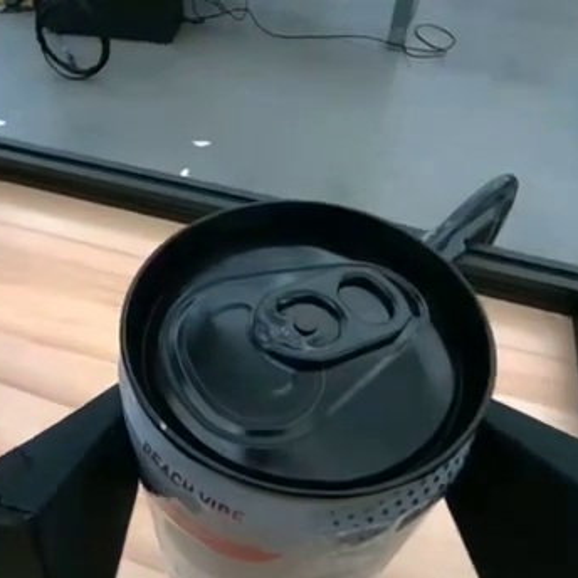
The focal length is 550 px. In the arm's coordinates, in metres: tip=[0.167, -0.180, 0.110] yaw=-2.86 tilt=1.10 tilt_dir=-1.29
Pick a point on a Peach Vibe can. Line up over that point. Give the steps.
Peach Vibe can: at (306, 363)
Where the gripper would land: (295, 396)
Offset right in the picture ≈ -0.001 m
Offset up in the picture ≈ -0.013 m (measured in the arm's xy plane; from this camera angle, the point appears above the landing spot)
Picture right, in the arm's axes = (cos(yaw), sin(yaw)) = (cos(-2.86), sin(-2.86)) = (-0.961, -0.278)
Picture up, in the arm's axes = (-sin(yaw), cos(yaw)) = (0.278, -0.961)
Move = offset right × picture right + offset up × picture up = -0.001 × (-0.961, -0.278) + (-0.013) × (0.278, -0.961) = (-0.003, 0.013) m
Goal = tip + move = (0.167, -0.180) + (-0.003, 0.013) = (0.164, -0.167) m
Length of the move = √((-0.003)² + 0.013²) = 0.013 m
Already lined up (within 0.02 m)? 0.013 < 0.02, so yes
